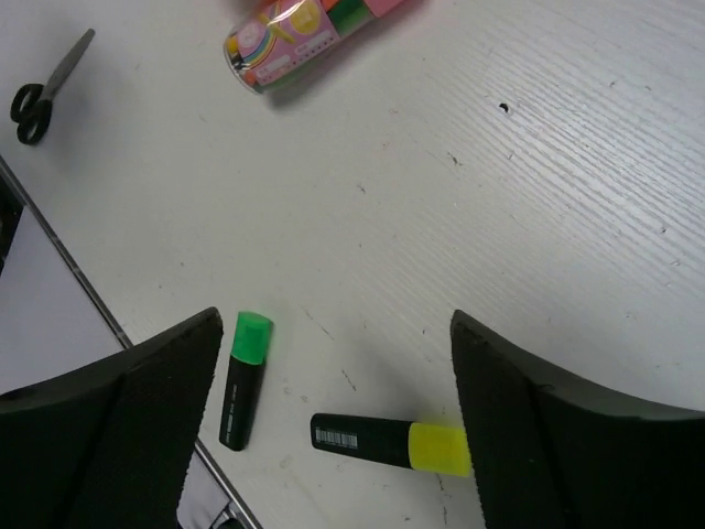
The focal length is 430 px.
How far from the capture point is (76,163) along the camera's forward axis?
43.8 centimetres

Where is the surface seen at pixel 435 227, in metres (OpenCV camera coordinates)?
(0.049, -0.026, 0.255)

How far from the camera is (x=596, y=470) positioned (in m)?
0.061

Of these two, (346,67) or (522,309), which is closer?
(522,309)

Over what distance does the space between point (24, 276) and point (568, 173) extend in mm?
560

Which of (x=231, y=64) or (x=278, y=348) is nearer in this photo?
(x=231, y=64)

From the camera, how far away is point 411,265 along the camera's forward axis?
0.861ft

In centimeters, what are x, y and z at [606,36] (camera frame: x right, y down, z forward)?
(12.5, -11.5, 21.0)

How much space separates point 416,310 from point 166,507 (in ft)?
0.587

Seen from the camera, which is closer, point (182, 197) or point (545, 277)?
point (545, 277)

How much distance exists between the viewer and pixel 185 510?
363 millimetres

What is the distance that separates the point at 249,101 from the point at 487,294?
223 mm

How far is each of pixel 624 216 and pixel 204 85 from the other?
1.025ft

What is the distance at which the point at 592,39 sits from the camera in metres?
0.213

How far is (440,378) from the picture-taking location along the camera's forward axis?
0.254m

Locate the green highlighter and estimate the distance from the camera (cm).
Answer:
[245, 378], 31.1 cm

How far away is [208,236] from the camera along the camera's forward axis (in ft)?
1.136

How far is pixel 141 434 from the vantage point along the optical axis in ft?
0.310
